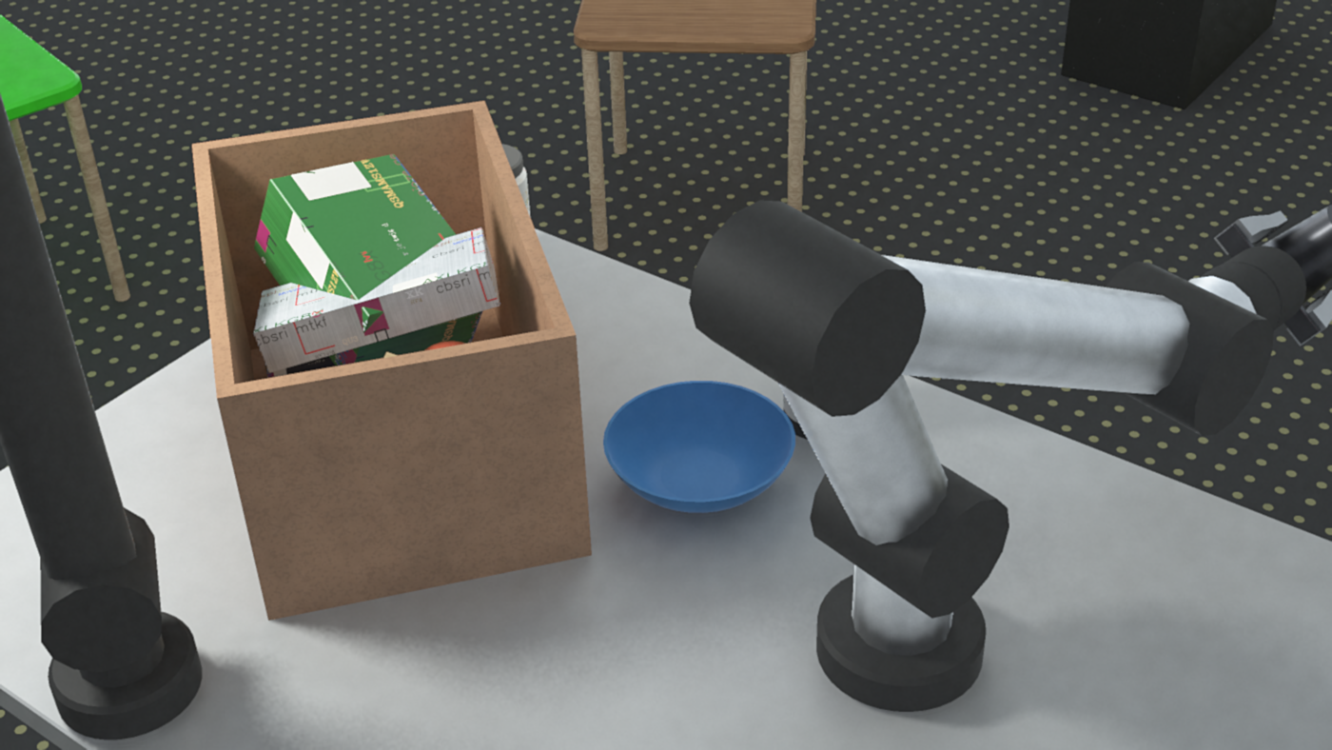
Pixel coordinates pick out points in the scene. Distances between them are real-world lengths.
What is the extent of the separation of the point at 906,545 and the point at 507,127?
277.0 cm

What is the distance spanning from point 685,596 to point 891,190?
7.557 feet

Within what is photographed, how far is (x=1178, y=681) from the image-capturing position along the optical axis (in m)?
1.275

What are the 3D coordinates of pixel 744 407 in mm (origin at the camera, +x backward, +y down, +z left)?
(-1502, 29, -68)

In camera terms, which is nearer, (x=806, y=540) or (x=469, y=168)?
(x=806, y=540)

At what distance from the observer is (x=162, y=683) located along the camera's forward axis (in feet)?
4.113

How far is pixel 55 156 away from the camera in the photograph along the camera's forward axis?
12.337 ft

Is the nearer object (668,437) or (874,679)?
(874,679)

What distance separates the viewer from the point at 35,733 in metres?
2.438

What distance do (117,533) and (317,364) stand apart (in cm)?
35.8

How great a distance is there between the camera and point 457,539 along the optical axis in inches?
53.30

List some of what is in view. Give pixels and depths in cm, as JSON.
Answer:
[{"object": "bowl", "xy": [699, 444], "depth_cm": 150.3}]

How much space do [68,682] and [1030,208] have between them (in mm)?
2574

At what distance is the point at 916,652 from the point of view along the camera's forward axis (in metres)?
1.255

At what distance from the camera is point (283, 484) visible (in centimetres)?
127.9

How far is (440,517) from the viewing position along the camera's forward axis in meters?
1.337

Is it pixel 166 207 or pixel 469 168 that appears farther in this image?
pixel 166 207

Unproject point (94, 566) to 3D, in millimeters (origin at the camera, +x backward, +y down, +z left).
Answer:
(-1185, 132, 392)
